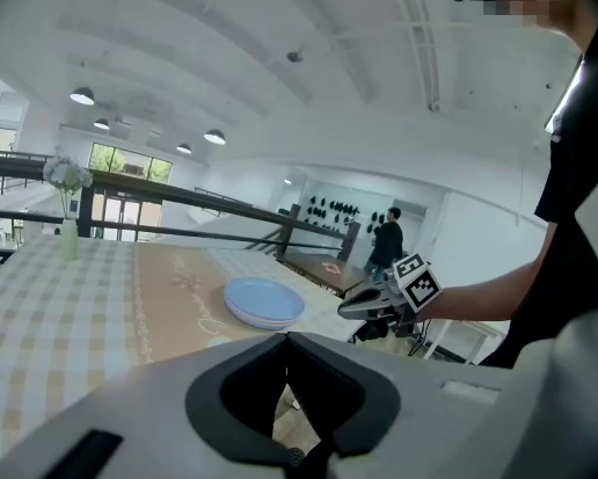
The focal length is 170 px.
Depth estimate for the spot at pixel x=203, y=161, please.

Looks like 508.3 centimeters.

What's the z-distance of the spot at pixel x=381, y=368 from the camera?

6.3 centimeters, roughly.

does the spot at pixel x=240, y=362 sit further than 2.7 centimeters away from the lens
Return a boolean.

true

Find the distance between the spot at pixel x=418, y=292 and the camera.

Close to 26.7 centimeters.

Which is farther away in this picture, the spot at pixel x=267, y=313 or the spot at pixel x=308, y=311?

The spot at pixel x=308, y=311 is more distant.

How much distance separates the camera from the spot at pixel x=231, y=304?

Around 42.0 centimeters.

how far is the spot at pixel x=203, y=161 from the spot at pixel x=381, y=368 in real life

Just about 650.9 centimeters.

